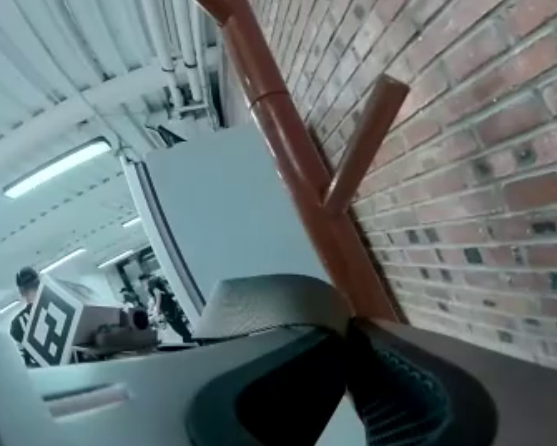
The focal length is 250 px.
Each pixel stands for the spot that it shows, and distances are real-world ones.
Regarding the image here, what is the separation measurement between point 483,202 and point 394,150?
23.6 centimetres

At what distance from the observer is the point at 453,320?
1.882ft

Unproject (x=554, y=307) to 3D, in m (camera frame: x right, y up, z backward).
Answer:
(0.468, -0.170, -0.262)

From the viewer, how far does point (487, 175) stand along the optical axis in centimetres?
31.1

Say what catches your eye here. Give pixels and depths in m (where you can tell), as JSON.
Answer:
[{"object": "pole", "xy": [298, 160], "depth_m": 0.162}, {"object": "strap", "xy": [261, 303]}]

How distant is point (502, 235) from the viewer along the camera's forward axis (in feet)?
1.071

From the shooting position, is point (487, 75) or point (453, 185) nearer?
point (487, 75)

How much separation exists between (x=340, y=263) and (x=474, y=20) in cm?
38.4

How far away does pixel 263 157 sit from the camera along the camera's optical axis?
30.40 inches

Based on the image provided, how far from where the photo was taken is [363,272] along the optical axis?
0.527ft

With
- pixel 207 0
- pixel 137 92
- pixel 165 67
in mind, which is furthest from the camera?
pixel 137 92

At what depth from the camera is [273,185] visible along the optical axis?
76.9cm

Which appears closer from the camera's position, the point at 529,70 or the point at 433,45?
the point at 529,70

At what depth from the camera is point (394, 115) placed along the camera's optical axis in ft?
0.377

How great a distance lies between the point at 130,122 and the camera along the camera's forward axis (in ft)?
8.731

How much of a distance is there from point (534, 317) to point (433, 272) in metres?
0.282

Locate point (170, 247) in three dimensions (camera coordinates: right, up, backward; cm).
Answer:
(-29.8, -6.7, -70.6)

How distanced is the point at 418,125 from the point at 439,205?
0.178 m
